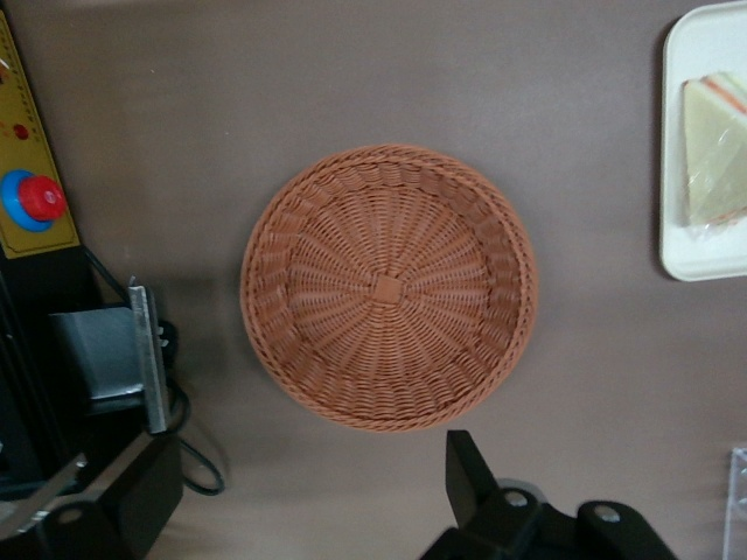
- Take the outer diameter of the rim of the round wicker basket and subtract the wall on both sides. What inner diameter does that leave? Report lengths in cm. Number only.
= 27.4
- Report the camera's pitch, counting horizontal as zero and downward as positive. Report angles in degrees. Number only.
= 77
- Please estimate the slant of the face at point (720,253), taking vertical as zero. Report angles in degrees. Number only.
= 89
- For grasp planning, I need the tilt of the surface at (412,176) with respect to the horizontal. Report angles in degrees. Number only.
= 63
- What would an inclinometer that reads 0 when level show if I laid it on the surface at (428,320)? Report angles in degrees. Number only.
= 2
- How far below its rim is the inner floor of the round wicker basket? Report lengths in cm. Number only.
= 4.5
